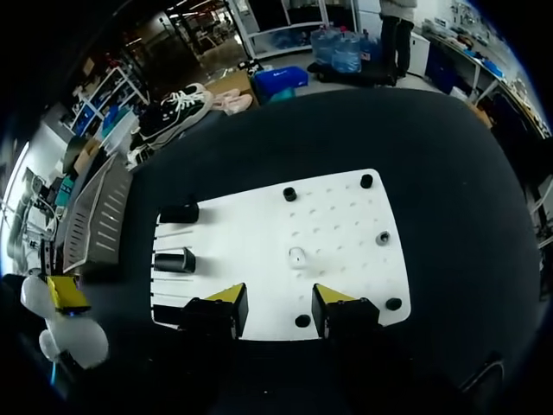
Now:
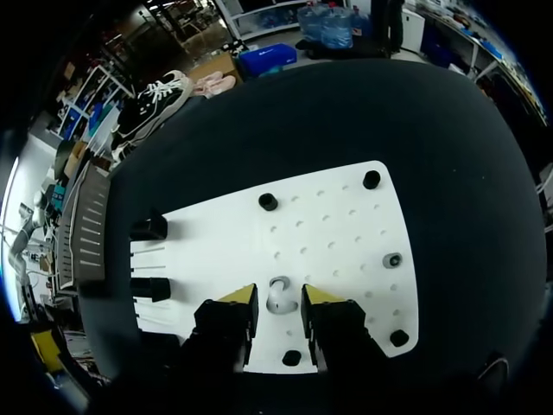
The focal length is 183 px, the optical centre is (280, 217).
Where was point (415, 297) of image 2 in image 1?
[404, 271]
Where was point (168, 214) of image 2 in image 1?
[202, 203]
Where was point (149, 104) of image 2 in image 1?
[173, 111]
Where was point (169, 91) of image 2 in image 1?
[192, 102]
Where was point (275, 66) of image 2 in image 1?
[287, 87]
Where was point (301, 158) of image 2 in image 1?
[315, 166]
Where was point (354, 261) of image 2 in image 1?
[354, 239]
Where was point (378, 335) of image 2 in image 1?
[375, 301]
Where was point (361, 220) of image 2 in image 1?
[359, 210]
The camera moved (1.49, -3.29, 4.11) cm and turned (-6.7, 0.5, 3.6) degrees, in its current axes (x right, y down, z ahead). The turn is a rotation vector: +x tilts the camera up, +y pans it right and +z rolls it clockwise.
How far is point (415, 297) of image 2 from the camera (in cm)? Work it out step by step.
Match in image 1: (404, 271)
Lens distortion: too large to triangulate
Depth by eye ≈ 9.8 cm
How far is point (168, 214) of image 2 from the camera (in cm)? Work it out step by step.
Match in image 1: (202, 203)
Lens distortion: too large to triangulate
Depth by eye ≈ 17.1 cm
